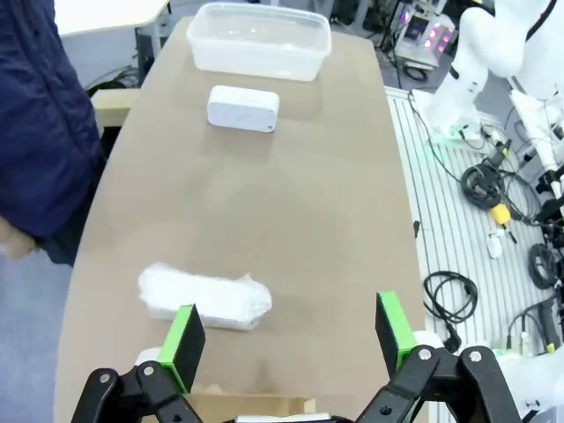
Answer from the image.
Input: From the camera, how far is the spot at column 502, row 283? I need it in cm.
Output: 69.9
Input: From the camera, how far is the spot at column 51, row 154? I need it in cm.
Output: 48.8
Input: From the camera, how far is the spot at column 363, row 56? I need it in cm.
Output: 82.2
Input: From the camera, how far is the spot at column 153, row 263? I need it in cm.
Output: 47.8
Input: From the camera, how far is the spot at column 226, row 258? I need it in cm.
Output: 50.0
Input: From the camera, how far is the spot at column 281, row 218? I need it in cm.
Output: 54.8
